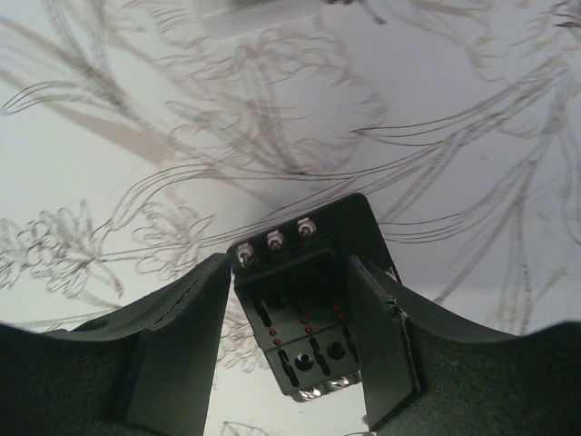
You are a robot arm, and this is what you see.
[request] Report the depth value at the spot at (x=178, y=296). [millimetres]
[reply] Around 94mm.
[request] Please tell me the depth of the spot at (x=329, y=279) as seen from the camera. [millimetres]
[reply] The camera is 152mm from the spot at (x=329, y=279).
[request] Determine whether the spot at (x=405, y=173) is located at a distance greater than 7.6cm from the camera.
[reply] Yes.
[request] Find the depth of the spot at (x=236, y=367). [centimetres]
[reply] The depth is 18.1cm.
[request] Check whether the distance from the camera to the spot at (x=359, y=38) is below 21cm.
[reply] Yes.
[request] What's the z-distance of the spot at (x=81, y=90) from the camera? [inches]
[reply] About 6.6in.
